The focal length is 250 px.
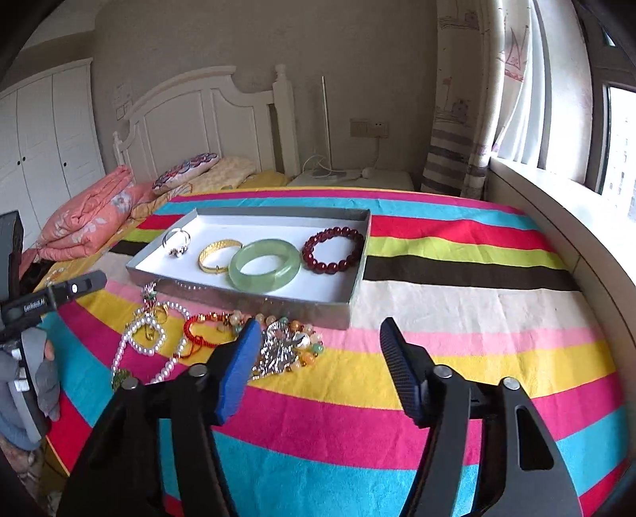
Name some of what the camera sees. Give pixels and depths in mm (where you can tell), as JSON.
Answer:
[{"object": "pearl necklace", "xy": [145, 338]}, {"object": "window sill", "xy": [557, 207]}, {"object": "gold wire ring", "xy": [214, 270]}, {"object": "shallow grey box", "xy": [254, 298], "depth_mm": 196}, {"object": "dark red bead bracelet", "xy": [332, 250]}, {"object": "red cord bracelet", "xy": [202, 328]}]

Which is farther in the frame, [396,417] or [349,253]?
[349,253]

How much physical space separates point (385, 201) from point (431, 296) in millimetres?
234

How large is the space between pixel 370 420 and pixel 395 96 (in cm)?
114.9

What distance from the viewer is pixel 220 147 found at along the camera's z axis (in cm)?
116.0

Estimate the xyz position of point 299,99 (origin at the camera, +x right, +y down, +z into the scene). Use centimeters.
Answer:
(-9.6, -77.3, 96.7)

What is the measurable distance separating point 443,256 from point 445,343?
127 mm

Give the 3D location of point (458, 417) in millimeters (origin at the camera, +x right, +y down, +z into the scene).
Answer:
(38, 43, 50)

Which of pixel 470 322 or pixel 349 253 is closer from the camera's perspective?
pixel 470 322

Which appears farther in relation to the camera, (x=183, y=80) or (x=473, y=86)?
(x=183, y=80)

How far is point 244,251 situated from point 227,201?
25.3cm

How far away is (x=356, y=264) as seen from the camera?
0.839 feet

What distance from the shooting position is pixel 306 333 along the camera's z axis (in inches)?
7.36

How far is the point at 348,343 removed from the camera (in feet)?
0.61

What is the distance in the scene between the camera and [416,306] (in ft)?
0.69

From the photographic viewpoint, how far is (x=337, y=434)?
12.7cm

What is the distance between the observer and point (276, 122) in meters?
1.04

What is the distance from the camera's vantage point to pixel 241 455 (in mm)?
115
